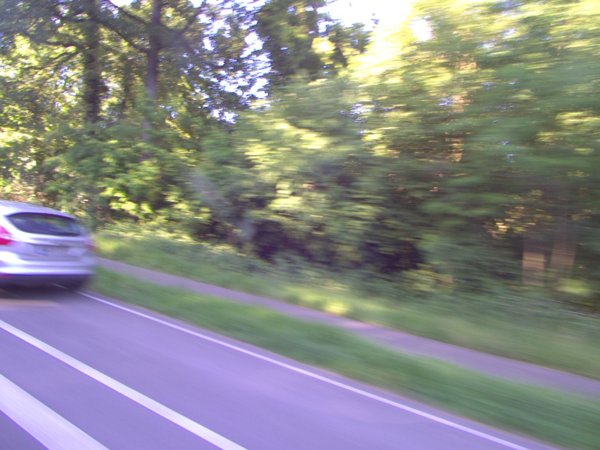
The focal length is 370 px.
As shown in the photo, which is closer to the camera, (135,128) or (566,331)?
(566,331)

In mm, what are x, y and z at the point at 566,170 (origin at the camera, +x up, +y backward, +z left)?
(941, -6805, -4762)

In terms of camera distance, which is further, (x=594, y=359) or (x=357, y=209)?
(x=357, y=209)

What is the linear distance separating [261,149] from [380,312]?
6.02 meters

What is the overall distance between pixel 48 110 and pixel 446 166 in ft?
62.5

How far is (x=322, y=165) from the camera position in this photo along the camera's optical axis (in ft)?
34.8

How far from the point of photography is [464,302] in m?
8.74

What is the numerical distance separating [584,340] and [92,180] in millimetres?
17443

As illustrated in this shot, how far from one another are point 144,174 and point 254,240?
5.23 m

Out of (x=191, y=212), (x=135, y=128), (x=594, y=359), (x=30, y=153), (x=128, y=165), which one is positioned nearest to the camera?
(x=594, y=359)

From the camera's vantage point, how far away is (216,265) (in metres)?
12.9

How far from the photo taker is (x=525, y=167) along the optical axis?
6.91 m

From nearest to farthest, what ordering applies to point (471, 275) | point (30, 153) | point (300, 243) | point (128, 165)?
point (471, 275) < point (300, 243) < point (128, 165) < point (30, 153)

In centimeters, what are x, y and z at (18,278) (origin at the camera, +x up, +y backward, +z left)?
(-75, -523, 408)

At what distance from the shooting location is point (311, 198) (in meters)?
10.8

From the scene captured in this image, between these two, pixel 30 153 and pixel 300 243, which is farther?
pixel 30 153

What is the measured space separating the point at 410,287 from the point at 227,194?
6196 mm

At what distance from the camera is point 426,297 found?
10.7 meters

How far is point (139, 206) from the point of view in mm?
19087

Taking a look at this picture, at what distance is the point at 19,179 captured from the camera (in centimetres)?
2118

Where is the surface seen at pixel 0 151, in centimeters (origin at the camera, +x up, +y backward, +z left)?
(428, -2199, 1814)

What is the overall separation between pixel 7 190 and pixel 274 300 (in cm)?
2008

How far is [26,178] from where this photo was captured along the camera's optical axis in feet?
70.1
